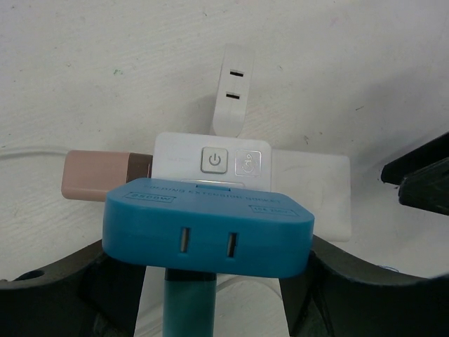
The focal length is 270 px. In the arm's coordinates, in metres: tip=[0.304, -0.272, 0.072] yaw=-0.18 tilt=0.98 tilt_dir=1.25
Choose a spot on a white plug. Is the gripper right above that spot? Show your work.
White plug: pixel (236, 73)
Spot straight below the gripper: (213, 215)
Gap right in the picture: about 0.009 m
Gap up in the picture: about 0.075 m
Picture right, in the arm's axes = (cos(yaw), sin(yaw)) = (cos(-0.18), sin(-0.18)) = (0.984, -0.179)
Picture up, in the arm's axes = (-sin(yaw), cos(yaw)) = (0.179, 0.984)
Move = gap right * picture right + gap up * picture up = 0.009 * (0.984, -0.179) + 0.075 * (0.179, 0.984) = (0.022, 0.072) m
Goal = tip + move = (0.304, -0.272) + (0.022, 0.072) = (0.326, -0.200) m
Length of the move = sqrt(0.022^2 + 0.072^2) = 0.075 m
Lined up (within 0.02 m)? 0.075 >= 0.02, so no
